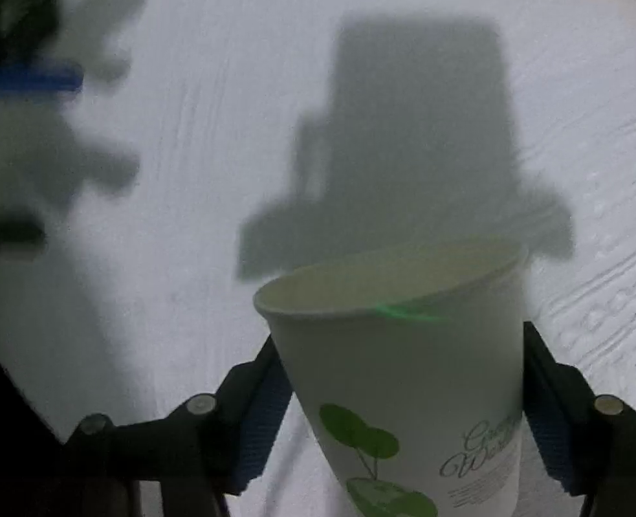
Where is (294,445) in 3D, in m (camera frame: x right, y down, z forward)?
(-0.013, 0.079, 0.156)

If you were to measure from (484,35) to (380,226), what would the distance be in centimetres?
13.7

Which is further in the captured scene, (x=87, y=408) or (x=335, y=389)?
(x=87, y=408)

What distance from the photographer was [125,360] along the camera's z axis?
170 millimetres

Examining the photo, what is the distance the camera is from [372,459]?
0.079 m

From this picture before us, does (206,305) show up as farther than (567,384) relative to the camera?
Yes

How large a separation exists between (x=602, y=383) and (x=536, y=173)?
4.36 inches

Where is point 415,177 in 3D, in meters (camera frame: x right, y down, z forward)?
(0.045, -0.037, 0.176)

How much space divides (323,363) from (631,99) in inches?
9.73

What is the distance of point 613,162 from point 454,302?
180mm

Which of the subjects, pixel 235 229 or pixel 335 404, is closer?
pixel 335 404

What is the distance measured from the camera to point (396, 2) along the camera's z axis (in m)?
0.202

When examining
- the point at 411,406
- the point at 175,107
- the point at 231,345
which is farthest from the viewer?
the point at 175,107

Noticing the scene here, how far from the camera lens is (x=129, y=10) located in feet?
0.724

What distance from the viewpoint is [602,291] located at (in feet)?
0.507

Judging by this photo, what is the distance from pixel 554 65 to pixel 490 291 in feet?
0.654

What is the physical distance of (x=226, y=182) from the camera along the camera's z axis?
183 millimetres

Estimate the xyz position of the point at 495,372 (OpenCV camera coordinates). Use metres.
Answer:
(0.035, 0.024, 0.073)

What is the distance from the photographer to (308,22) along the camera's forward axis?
0.663ft

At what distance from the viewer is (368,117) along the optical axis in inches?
7.28

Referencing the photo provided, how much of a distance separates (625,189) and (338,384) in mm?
193

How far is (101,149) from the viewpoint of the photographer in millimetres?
196

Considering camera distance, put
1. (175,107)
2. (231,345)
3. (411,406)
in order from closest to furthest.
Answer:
(411,406)
(231,345)
(175,107)
